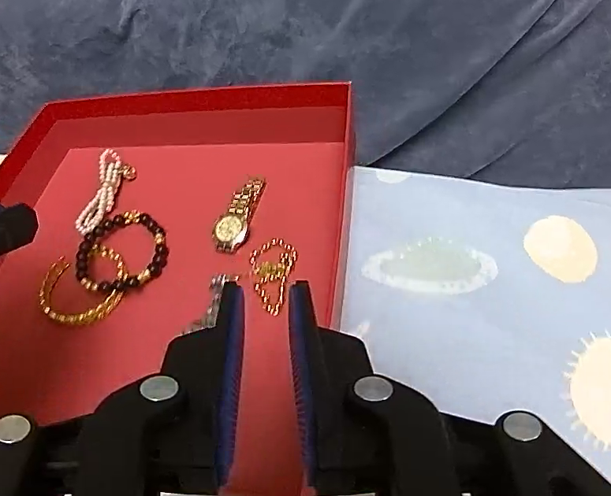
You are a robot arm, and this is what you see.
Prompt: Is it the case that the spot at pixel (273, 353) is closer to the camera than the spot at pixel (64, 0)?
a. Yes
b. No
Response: a

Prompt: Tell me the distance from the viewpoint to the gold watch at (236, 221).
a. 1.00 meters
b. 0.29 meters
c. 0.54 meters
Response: b

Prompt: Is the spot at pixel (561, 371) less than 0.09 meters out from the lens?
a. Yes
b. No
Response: b

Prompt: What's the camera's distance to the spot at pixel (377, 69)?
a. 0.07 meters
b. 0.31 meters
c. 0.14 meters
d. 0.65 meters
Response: d

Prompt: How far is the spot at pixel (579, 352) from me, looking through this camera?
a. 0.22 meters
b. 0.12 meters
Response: a

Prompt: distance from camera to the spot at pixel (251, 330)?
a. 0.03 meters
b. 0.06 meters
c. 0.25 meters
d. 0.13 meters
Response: c

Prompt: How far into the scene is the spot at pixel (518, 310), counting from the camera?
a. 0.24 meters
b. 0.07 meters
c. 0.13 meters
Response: a

